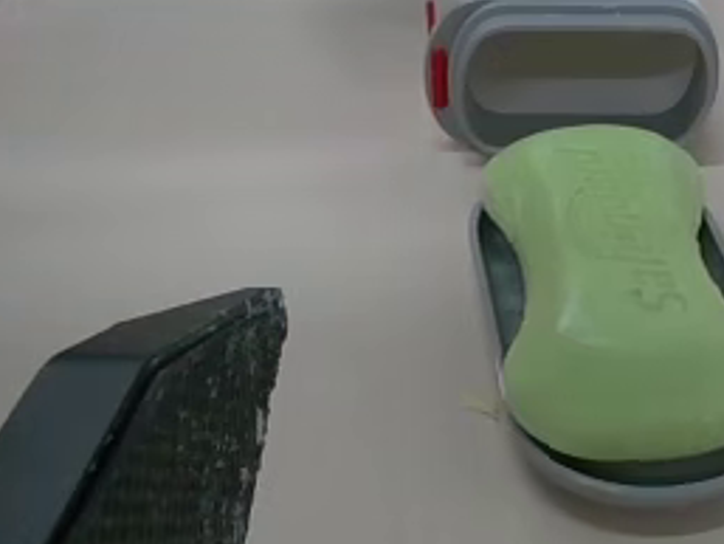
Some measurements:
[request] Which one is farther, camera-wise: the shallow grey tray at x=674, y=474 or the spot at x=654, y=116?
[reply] the spot at x=654, y=116
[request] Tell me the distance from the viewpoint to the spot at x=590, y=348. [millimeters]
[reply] approximately 192 millimeters
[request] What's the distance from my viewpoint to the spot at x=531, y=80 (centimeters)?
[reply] approximately 26.3 centimeters
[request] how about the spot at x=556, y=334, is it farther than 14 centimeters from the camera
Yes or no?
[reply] yes
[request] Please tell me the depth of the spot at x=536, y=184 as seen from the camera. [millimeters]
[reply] approximately 227 millimeters
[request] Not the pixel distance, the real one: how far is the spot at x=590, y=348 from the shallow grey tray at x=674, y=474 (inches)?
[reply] approximately 1.0 inches
